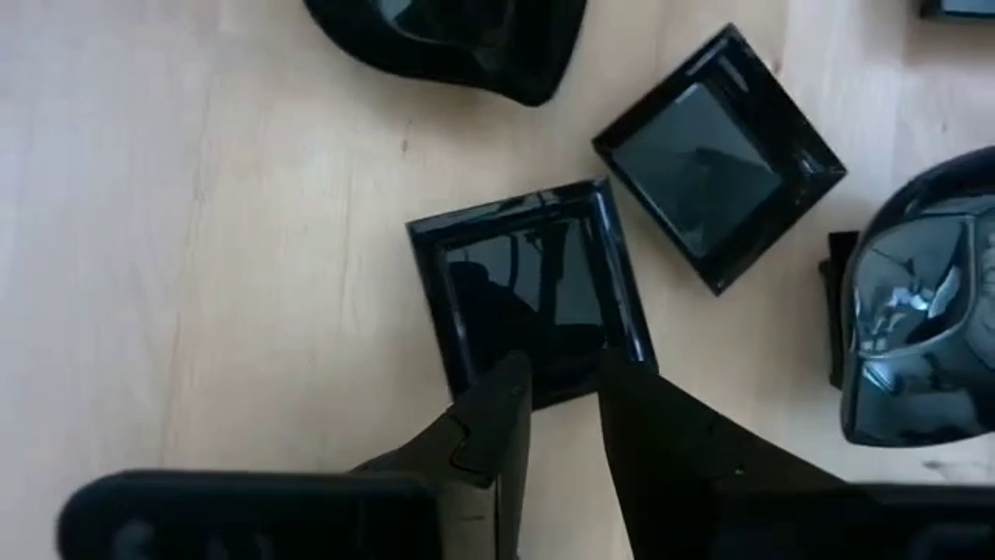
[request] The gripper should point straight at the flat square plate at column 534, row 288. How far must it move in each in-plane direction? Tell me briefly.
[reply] Approximately 0.0 cm to the left and 0.1 cm up.
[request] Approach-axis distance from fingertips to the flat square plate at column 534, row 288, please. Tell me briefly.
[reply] 5.0 cm.
